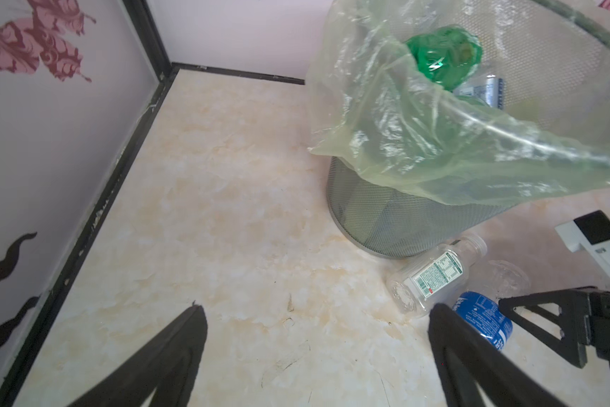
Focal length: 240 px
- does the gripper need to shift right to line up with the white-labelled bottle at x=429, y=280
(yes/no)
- Yes
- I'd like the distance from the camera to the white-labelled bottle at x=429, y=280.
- Around 0.313 metres
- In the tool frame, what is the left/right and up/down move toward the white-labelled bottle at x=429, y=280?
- Right: 0.155 metres / down: 0.158 metres
